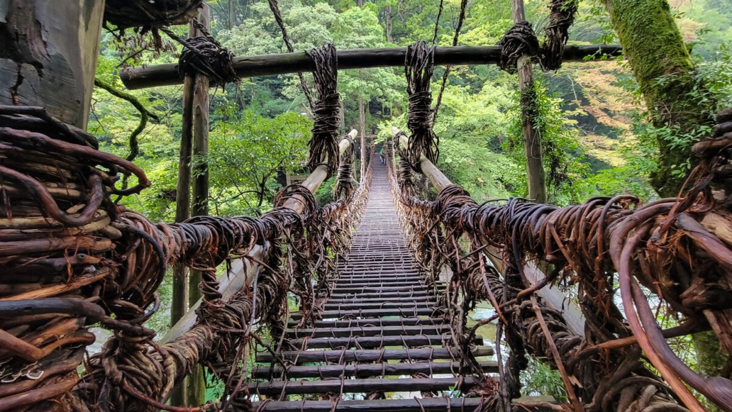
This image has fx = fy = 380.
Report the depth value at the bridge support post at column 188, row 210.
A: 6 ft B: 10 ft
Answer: B
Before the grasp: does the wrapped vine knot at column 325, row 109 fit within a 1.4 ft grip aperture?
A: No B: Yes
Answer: B
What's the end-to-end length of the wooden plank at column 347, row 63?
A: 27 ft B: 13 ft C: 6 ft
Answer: B
